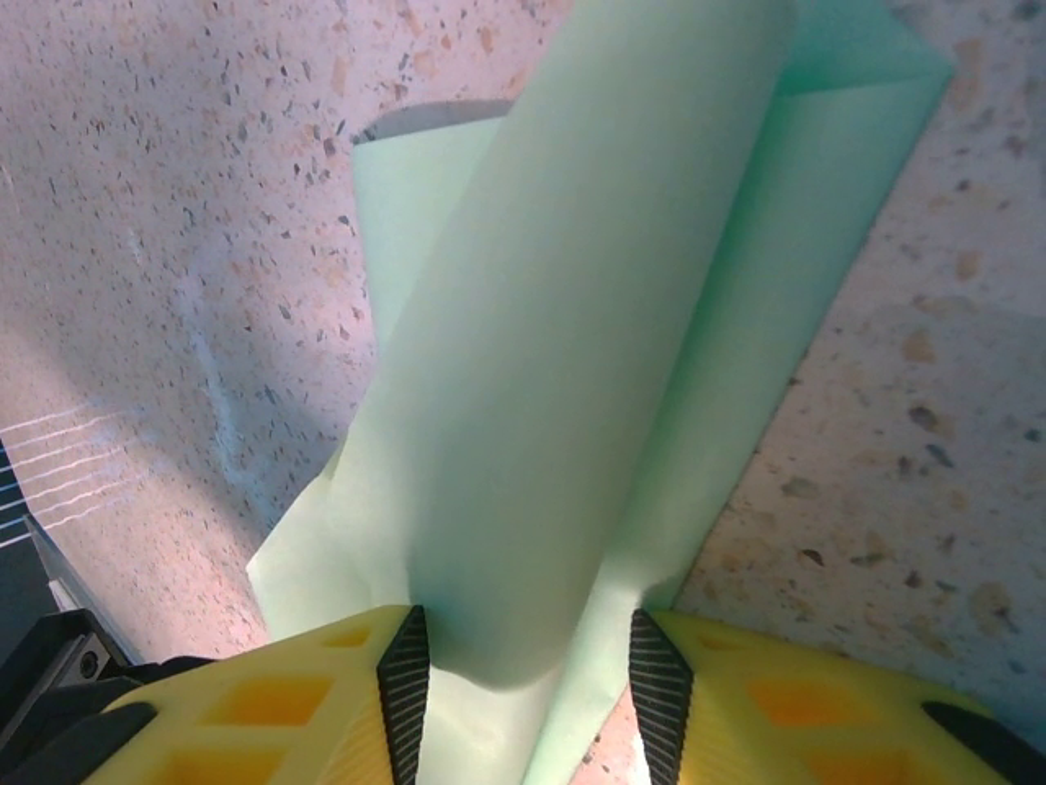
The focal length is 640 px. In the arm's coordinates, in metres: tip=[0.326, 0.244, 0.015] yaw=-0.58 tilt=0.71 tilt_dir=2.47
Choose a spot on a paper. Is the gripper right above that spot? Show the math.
Paper: at (572, 327)
Spot straight below the gripper: (536, 635)
Gap right in the image ≈ 0.006 m
Gap up in the image ≈ 0.047 m
Image right, in the arm's axes = (cos(yaw), sin(yaw)) = (cos(-0.58), sin(-0.58)) = (0.836, -0.548)
Image up, in the arm's axes = (-sin(yaw), cos(yaw)) = (0.548, 0.836)
Move = gap right × image right + gap up × image up = 0.006 × (0.836, -0.548) + 0.047 × (0.548, 0.836) = (0.031, 0.036) m
Goal = tip + move = (0.326, 0.244) + (0.031, 0.036) = (0.357, 0.280) m
Length of the move = √(0.031² + 0.036²) = 0.048 m
Lined up (within 0.02 m)? 0.048 ≥ 0.02, so no
